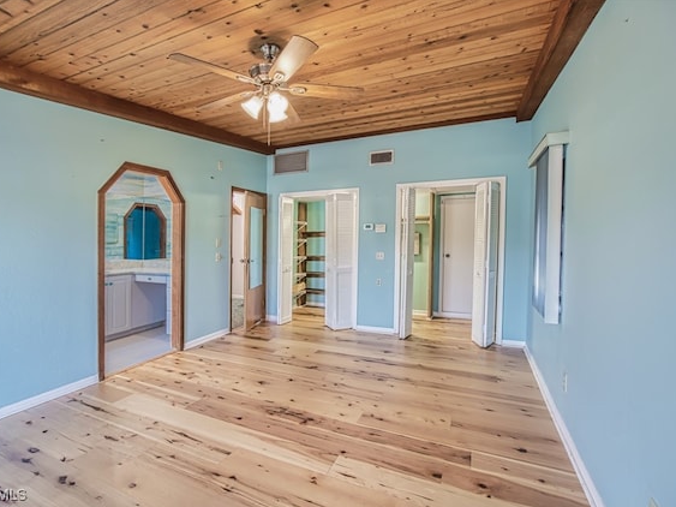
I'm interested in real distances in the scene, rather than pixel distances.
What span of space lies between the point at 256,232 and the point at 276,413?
11.3ft

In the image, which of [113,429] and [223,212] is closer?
[113,429]

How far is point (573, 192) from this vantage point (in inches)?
94.5

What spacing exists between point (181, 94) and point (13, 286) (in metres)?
2.25

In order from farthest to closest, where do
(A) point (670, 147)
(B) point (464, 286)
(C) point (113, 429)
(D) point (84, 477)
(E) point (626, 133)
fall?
(B) point (464, 286) > (C) point (113, 429) > (D) point (84, 477) > (E) point (626, 133) > (A) point (670, 147)

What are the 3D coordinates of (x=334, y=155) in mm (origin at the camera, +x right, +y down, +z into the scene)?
(-60, -1489, 5255)

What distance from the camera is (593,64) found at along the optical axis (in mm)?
2066

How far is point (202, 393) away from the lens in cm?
309

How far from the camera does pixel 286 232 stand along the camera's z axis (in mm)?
5703

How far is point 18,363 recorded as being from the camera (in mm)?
2745

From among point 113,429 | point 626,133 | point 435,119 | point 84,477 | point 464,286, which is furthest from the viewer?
point 464,286

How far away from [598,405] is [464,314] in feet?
14.0

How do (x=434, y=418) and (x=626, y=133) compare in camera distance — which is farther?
(x=434, y=418)

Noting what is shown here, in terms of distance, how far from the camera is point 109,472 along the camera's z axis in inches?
80.3

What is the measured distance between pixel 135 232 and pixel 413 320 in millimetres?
4708

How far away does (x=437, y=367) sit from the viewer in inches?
149

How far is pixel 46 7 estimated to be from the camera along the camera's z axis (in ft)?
6.53

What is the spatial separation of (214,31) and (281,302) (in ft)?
13.3

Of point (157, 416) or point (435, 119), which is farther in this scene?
point (435, 119)

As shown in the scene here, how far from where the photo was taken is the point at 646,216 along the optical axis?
1.43 meters

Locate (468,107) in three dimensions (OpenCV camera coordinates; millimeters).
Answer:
(1488, -1663, 3983)

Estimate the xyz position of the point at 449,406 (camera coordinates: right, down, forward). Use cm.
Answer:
(93, 128, 290)

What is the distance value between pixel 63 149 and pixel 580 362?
4.33 meters
